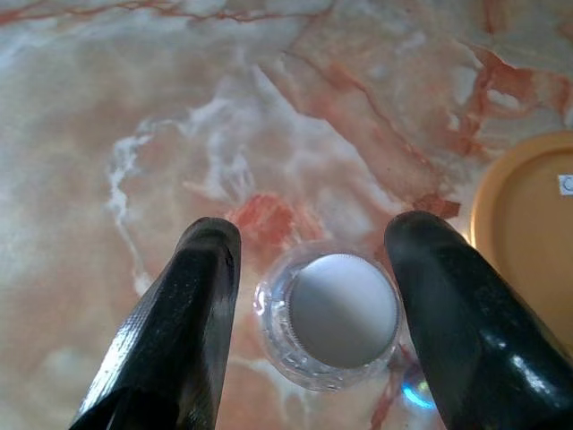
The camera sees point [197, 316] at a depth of 2.4 inches.
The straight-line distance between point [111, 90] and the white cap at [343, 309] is 10.0 inches.
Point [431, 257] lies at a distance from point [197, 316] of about 2.1 inches.
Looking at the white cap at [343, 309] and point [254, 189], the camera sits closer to the white cap at [343, 309].
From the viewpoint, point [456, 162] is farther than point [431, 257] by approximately 6.7 inches.
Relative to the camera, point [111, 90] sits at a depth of 10.4 inches.
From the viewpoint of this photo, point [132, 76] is 10.6 inches away.
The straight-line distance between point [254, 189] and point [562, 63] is 10.3 inches.
